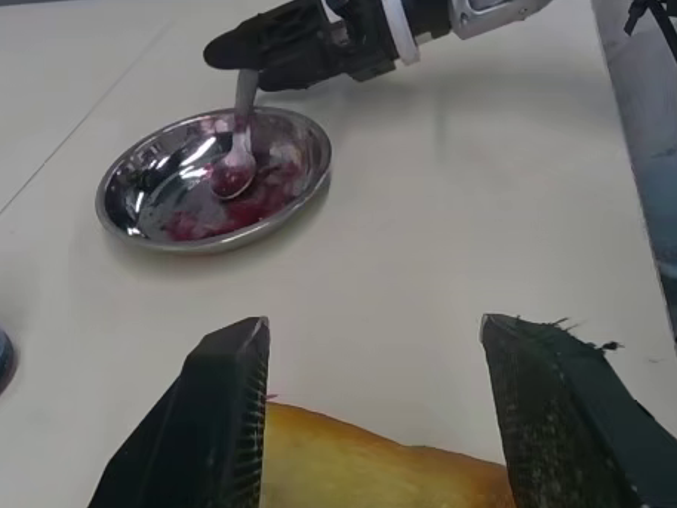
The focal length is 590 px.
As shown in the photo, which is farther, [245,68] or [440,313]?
[245,68]

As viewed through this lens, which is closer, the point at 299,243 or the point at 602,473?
the point at 602,473

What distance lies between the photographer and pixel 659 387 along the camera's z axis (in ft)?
0.738

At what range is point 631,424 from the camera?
0.064 m

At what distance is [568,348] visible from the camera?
76mm

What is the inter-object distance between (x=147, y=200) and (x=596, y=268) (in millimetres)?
253

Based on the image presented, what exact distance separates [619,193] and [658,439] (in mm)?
277

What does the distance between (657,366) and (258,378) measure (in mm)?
200

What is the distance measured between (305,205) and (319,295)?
73mm

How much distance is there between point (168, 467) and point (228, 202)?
29.4cm

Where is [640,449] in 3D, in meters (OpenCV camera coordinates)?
(0.032, 0.021, 0.061)

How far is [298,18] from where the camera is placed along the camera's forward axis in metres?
0.342

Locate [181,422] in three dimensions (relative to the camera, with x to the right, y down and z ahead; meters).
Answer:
(-0.018, 0.020, 0.068)

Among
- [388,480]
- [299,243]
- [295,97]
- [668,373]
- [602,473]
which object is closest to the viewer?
[602,473]

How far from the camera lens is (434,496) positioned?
18.3 centimetres

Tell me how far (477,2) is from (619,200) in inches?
5.13

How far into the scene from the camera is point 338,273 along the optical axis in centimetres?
29.7

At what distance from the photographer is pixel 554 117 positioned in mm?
370

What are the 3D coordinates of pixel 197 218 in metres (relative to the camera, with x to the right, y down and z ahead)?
(-0.082, -0.020, 0.342)

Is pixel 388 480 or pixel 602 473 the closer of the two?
pixel 602 473

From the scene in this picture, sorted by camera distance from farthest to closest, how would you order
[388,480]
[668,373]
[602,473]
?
[668,373], [388,480], [602,473]

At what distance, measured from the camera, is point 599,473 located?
6.3 cm

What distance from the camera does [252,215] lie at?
336mm
